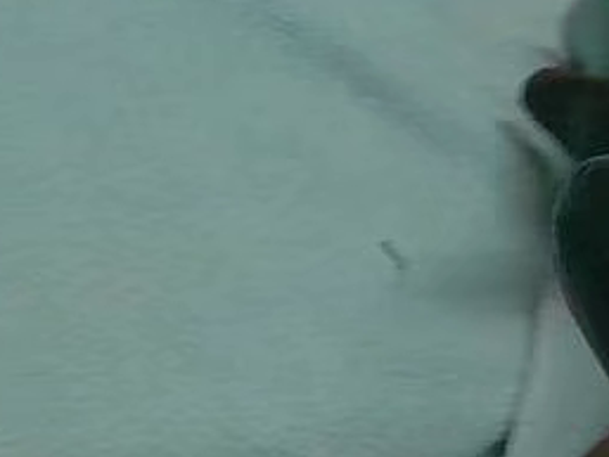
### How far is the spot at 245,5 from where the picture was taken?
29.8 cm.

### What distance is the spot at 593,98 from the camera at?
28.4 cm.

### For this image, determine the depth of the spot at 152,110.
26.3 cm.

